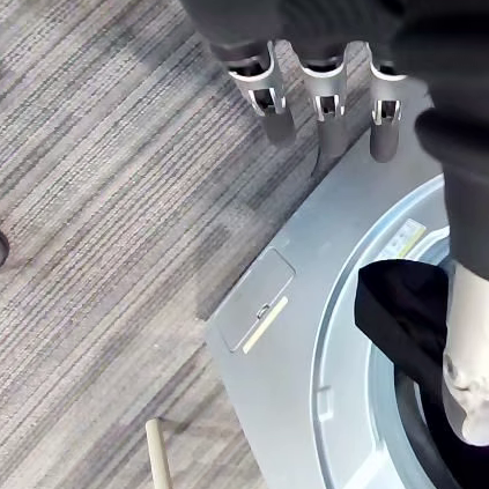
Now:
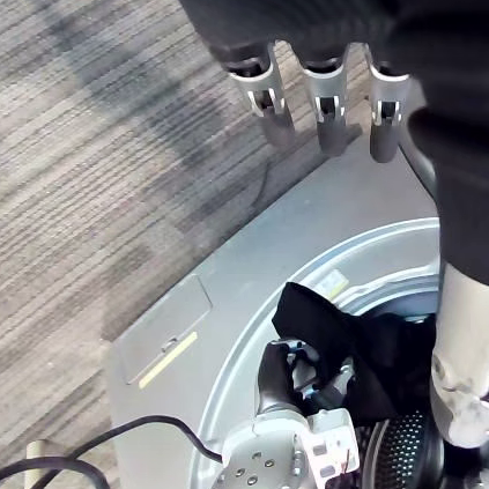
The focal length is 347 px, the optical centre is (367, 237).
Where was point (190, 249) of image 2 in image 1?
[262, 225]
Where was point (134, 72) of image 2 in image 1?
[193, 53]
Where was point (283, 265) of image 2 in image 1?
[357, 222]
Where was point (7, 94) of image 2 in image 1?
[86, 90]
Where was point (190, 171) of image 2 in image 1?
[252, 148]
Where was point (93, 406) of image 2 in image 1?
[196, 382]
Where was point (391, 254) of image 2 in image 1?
hidden
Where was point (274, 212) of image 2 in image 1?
[335, 177]
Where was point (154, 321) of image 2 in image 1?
[242, 295]
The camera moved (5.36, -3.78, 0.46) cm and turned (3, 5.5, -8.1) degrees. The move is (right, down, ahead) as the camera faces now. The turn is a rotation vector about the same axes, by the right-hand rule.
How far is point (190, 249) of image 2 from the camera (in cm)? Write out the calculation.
Same point in image 1: (262, 225)
Lens distortion: small
Without the rotation = (262, 225) rotated by (-3, -5.5, 8.1) degrees = (226, 225)
Disparity in x = 226 − 190 = 36 px
Pixels from centre = 226 − 367 = -141 px
Depth = (focal length × move right − pixels from centre × move ahead) ÷ disparity = (347 × 5.36 − (-141) × 0.46) ÷ 36 = (1859.92 − (-64.86)) ÷ 36 = 1924.78 ÷ 36 = 53.5 cm
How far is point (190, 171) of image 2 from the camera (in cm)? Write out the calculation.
Same point in image 1: (252, 148)
Lens distortion: small
Without the rotation = (252, 148) rotated by (-3, -5.5, 8.1) degrees = (229, 146)
Disparity in x = 229 − 190 = 39 px
Pixels from centre = 229 − 367 = -138 px
Depth = (focal length × move right − pixels from centre × move ahead) ÷ disparity = (347 × 5.36 − (-138) × 0.46) ÷ 39 = (1859.92 − (-63.48)) ÷ 39 = 1923.4 ÷ 39 = 49.3 cm
